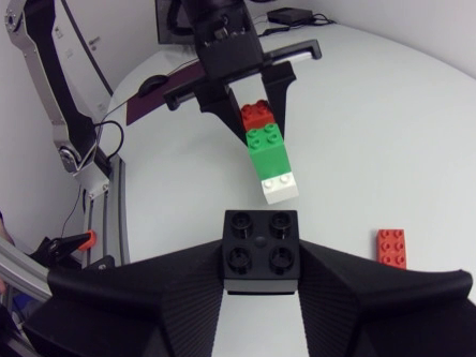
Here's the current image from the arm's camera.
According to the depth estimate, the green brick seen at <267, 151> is 8.4 inches from the camera.
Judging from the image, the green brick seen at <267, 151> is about 1.8 inches long.
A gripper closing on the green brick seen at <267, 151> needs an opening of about 1.1 inches.
